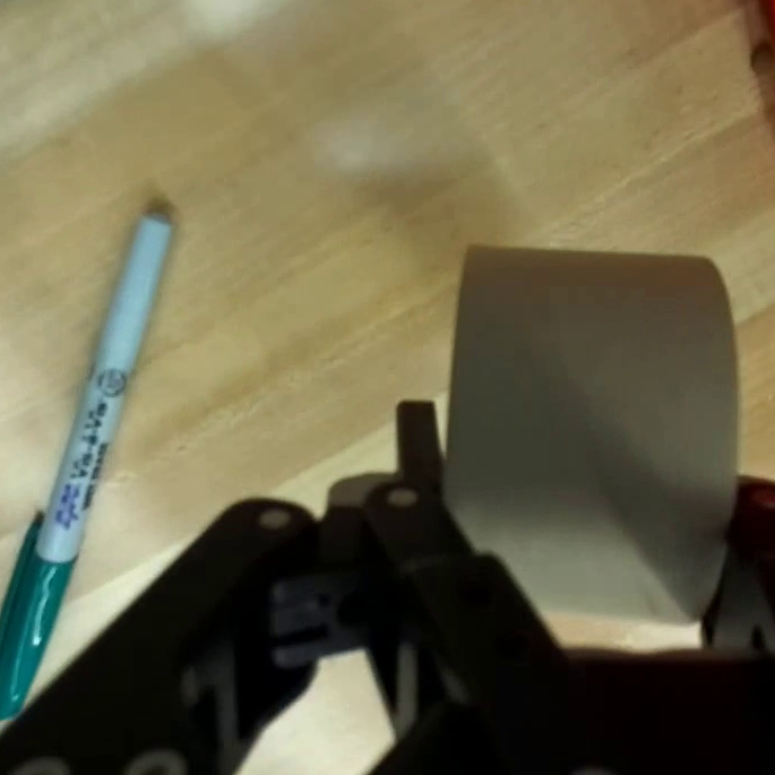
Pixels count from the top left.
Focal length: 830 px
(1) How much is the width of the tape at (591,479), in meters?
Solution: 0.044 meters.
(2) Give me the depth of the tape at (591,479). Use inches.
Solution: 5.0 inches.
